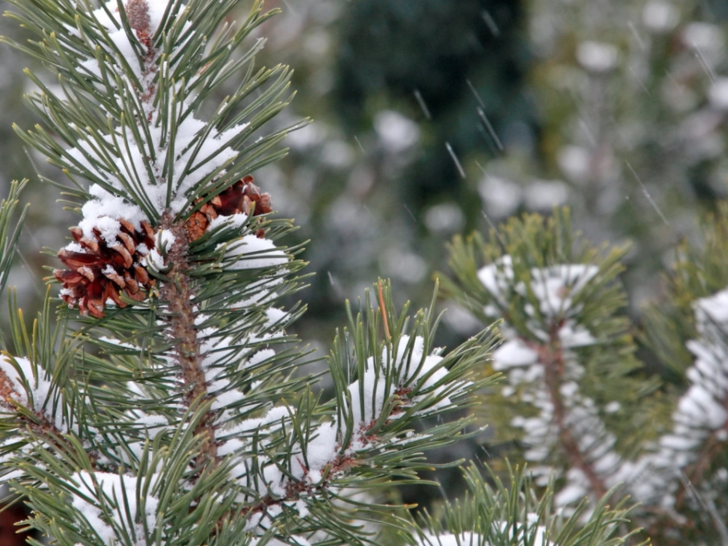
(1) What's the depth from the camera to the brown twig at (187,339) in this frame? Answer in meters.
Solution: 0.361 metres
